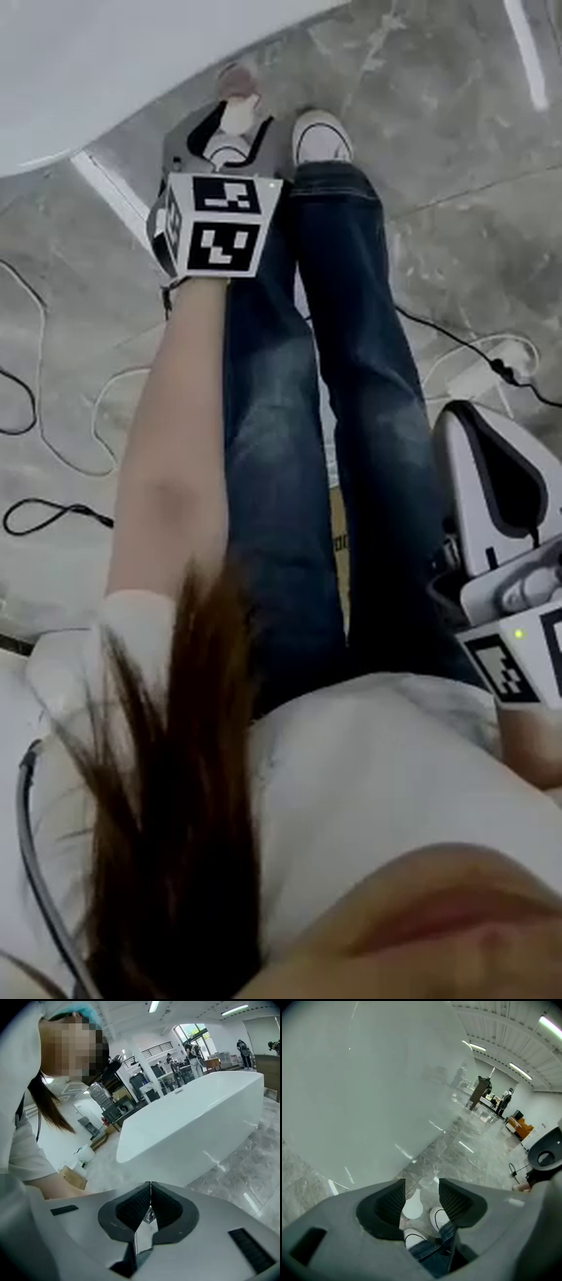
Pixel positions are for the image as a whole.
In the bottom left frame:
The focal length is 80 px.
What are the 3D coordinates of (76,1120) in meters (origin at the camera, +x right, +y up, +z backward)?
(-3.080, 0.999, -3.463)

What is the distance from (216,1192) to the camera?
40.1cm

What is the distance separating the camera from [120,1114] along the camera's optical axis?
120.63 inches

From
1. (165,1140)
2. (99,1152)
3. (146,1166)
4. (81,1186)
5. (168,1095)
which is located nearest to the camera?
(165,1140)

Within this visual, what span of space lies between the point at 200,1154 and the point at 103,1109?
323.1 cm

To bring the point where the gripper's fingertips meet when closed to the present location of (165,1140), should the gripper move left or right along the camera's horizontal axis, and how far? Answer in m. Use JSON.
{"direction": "right", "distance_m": 0.096}

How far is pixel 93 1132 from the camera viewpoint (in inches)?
152.46

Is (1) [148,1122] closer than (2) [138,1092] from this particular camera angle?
Yes

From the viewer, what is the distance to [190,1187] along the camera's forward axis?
573mm

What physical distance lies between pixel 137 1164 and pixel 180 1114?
841 mm

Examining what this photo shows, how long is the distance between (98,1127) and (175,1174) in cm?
504.4

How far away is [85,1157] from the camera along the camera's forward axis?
260.4cm

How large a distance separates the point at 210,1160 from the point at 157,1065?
362.8 centimetres

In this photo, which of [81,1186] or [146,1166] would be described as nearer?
[146,1166]

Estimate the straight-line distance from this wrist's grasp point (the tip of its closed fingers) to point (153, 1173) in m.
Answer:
0.357

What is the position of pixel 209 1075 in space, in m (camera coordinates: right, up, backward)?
(0.880, 0.868, -0.679)

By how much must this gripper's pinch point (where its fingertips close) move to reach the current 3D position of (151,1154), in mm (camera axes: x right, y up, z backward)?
(45, -3, -253)

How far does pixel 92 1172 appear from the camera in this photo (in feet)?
6.560

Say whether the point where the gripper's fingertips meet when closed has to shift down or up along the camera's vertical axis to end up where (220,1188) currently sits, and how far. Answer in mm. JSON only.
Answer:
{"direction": "down", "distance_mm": 321}

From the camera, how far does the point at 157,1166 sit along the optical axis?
40.7cm

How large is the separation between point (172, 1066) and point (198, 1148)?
869 mm

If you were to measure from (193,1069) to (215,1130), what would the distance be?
325.3 cm

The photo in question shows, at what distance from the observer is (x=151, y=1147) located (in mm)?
343

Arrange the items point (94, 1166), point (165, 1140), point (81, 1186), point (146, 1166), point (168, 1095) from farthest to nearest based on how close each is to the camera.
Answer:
point (94, 1166) → point (81, 1186) → point (168, 1095) → point (146, 1166) → point (165, 1140)

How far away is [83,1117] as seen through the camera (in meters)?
3.780

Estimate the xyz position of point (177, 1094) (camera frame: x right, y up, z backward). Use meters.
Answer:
(0.414, 0.539, -0.802)

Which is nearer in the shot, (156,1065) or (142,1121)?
(142,1121)
